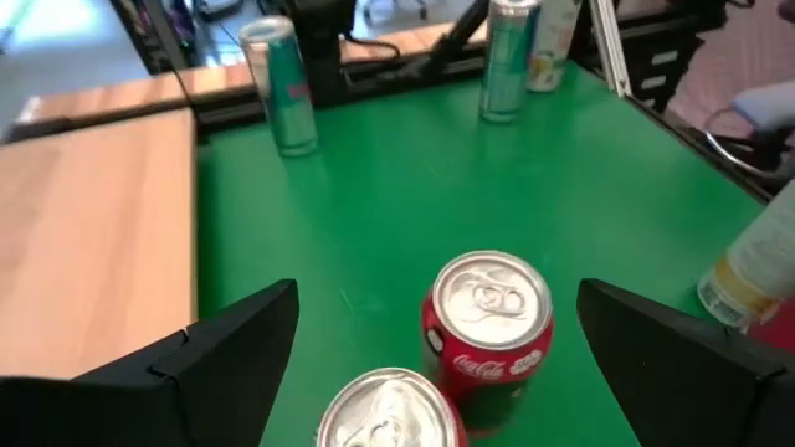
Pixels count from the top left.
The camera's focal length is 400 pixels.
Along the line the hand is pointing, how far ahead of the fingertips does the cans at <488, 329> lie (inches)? 2.7in
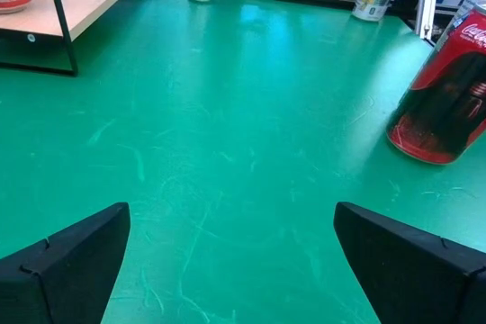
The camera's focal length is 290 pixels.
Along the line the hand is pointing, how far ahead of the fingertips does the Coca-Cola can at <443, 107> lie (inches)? 6.2in
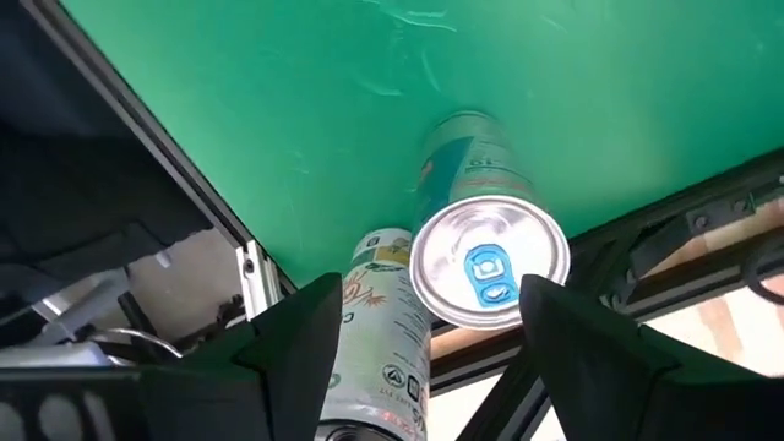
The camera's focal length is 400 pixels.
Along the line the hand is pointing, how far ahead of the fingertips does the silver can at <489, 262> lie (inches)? 0.9in
